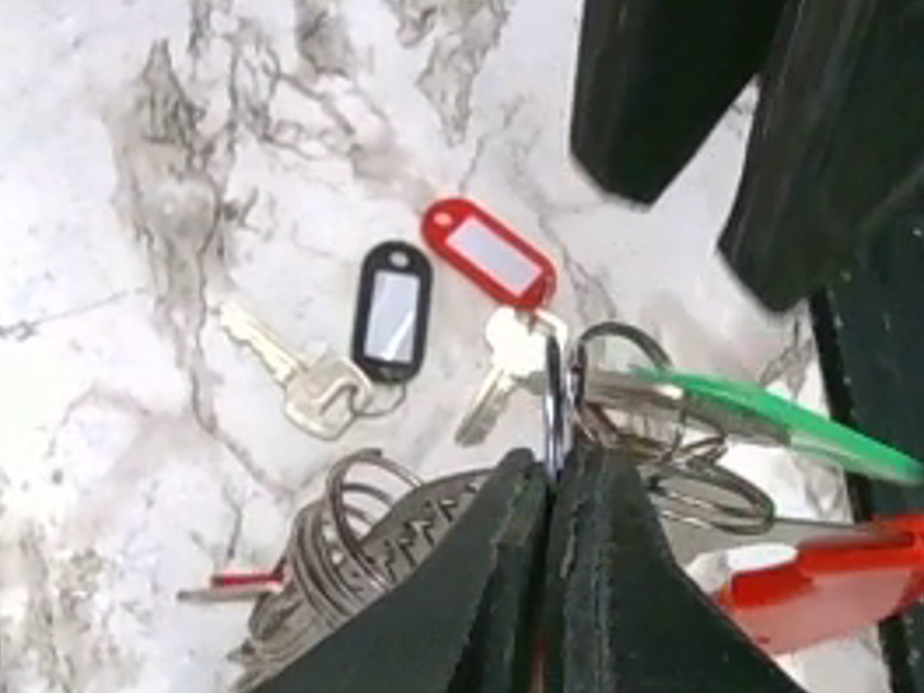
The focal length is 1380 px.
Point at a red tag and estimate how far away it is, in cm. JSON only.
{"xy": [463, 229], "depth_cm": 44.1}
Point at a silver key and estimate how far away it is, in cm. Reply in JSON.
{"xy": [323, 386], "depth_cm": 40.7}
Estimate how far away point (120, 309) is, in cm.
40.2
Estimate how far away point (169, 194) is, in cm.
42.1
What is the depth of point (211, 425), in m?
0.394
